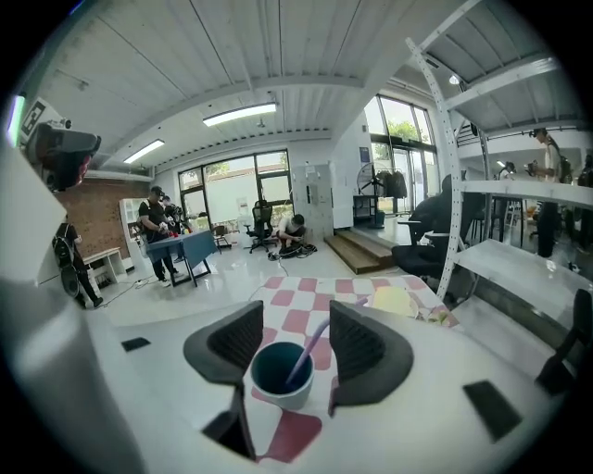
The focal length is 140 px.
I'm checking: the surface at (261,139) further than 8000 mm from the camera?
no

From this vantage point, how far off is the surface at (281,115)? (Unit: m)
2.293 m

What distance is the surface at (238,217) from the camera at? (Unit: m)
3.257 m

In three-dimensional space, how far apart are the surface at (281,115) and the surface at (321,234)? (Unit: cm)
276.5 cm

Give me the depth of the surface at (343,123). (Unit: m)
2.415 m

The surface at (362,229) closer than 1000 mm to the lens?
no

